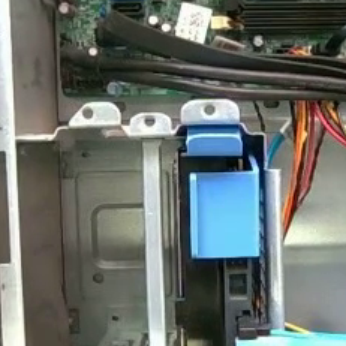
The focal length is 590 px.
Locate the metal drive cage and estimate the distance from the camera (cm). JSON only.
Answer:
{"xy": [122, 252], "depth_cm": 33.6}

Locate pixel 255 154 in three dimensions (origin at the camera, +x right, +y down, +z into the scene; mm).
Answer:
(27, -6, 190)

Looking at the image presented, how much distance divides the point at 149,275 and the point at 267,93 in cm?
10.0

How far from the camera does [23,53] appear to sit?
26.8 centimetres

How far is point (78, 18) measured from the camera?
315mm

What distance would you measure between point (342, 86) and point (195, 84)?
0.063 metres

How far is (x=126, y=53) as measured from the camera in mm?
304

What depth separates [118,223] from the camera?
0.335m

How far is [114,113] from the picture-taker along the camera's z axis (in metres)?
0.178

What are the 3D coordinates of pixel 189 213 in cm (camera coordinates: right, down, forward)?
(0.5, 1.2, 18.1)

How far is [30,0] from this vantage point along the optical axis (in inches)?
11.03

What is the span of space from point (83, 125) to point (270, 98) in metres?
0.097

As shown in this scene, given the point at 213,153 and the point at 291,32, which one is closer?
the point at 213,153

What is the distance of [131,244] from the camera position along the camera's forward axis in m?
0.335

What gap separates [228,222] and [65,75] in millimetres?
162

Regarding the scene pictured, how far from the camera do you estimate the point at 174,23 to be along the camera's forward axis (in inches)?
12.26

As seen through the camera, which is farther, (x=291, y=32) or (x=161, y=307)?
(x=291, y=32)
